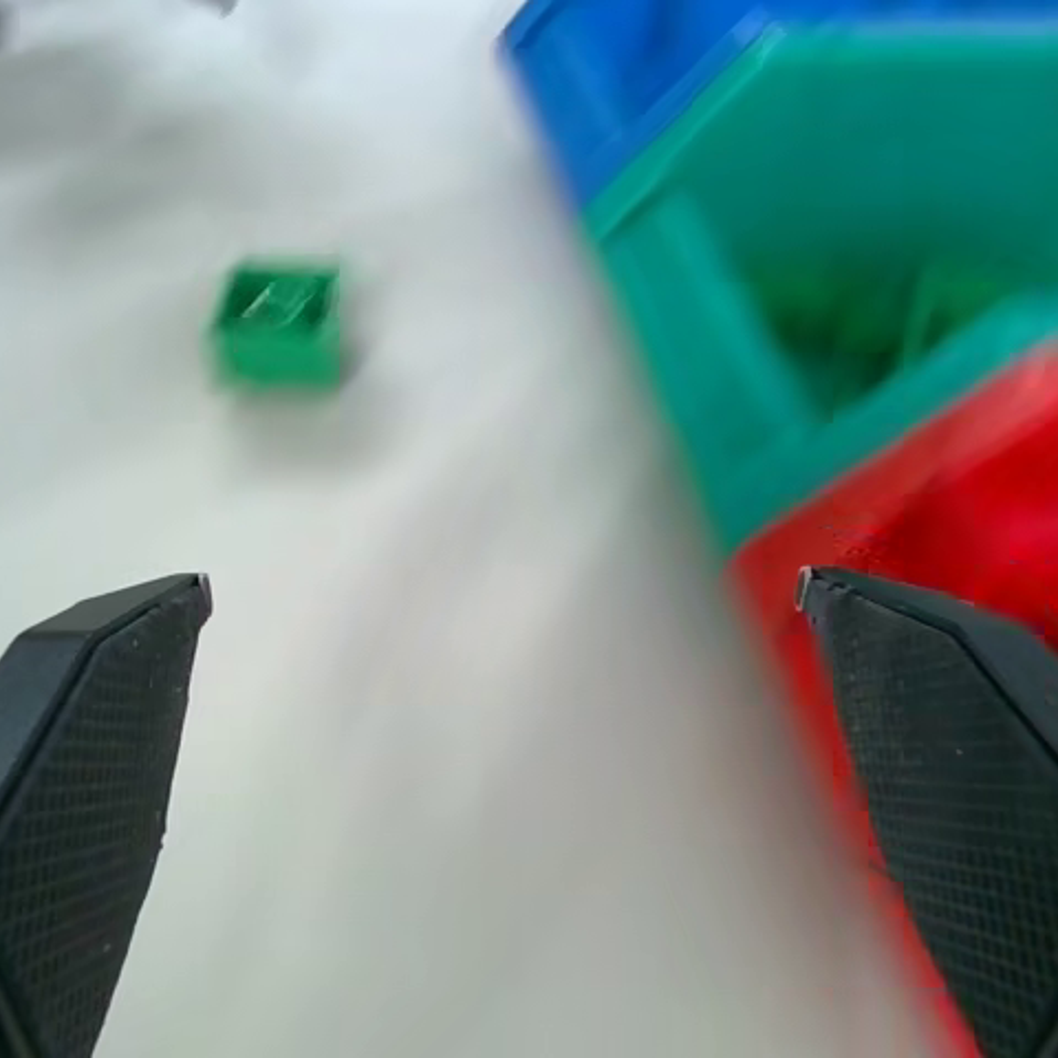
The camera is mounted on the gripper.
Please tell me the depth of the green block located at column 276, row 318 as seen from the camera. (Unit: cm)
about 23.5 centimeters
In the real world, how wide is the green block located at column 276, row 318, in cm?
about 3.3 centimeters
